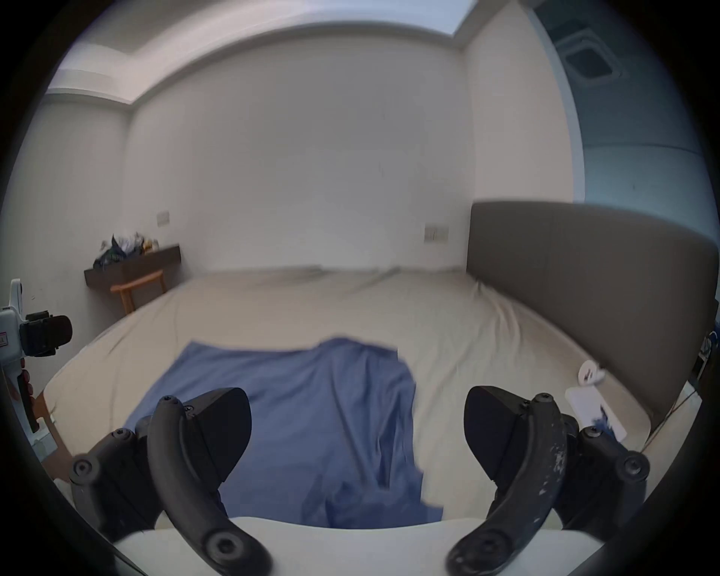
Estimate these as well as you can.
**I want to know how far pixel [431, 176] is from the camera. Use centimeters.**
Approx. 124.9 cm.

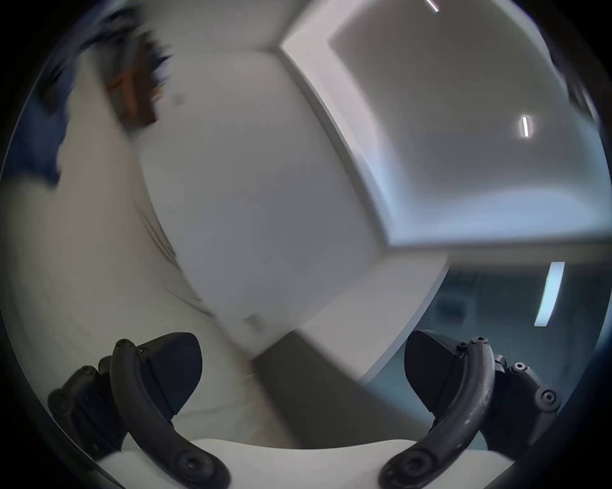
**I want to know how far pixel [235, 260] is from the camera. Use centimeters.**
Approx. 135.0 cm.

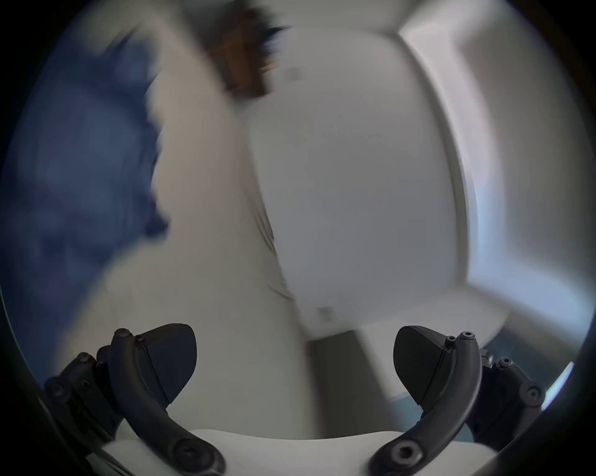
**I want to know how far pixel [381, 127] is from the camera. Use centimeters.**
Approx. 121.1 cm.

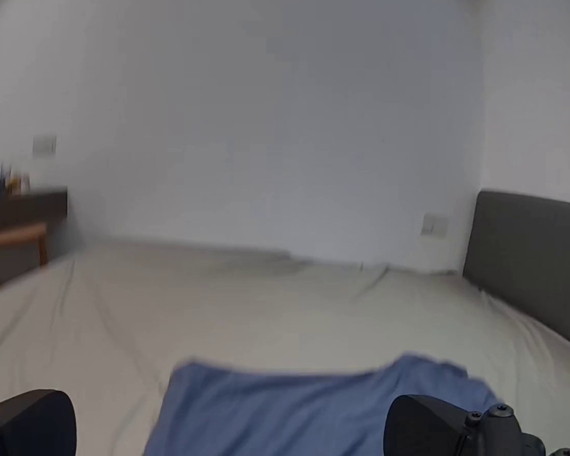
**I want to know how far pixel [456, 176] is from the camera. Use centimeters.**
Approx. 149.0 cm.

